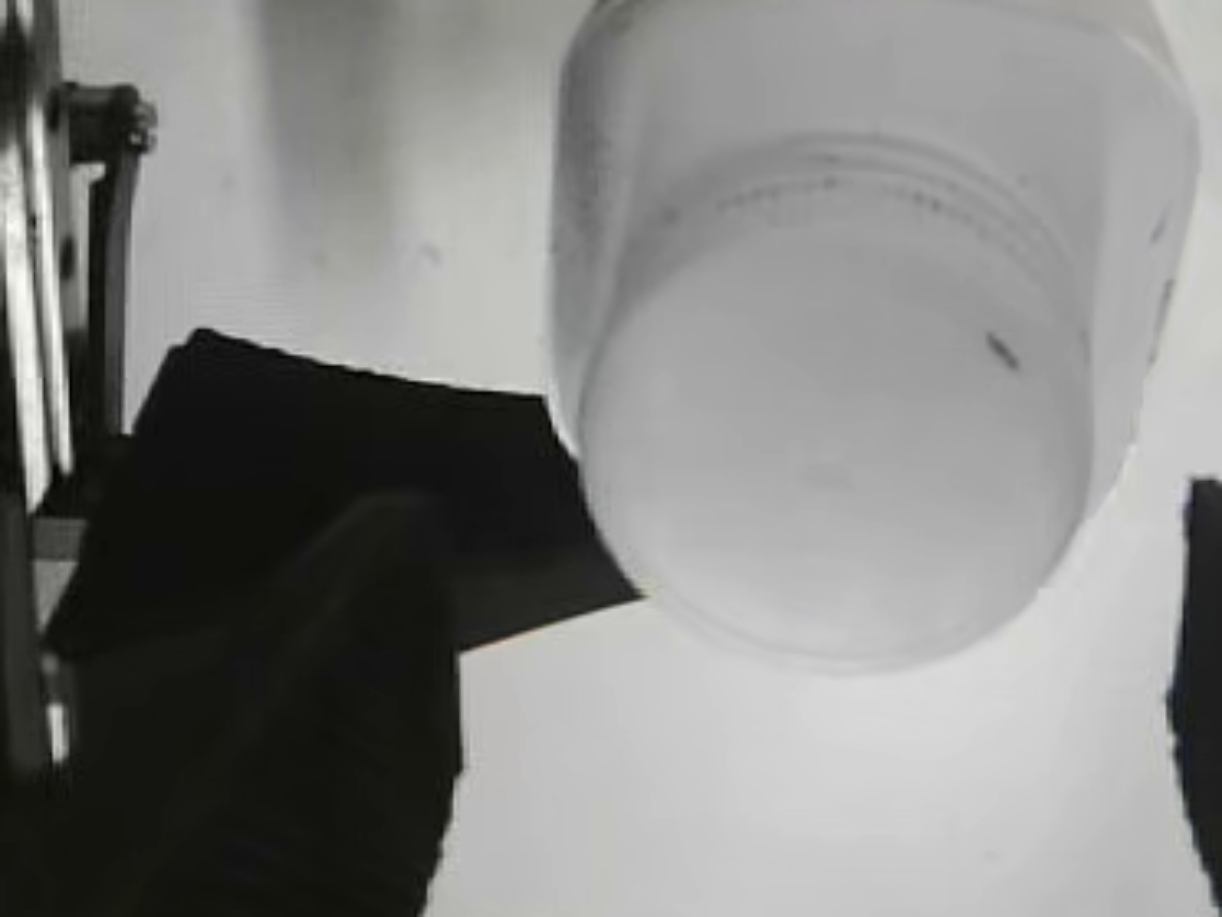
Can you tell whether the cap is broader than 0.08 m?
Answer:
No.
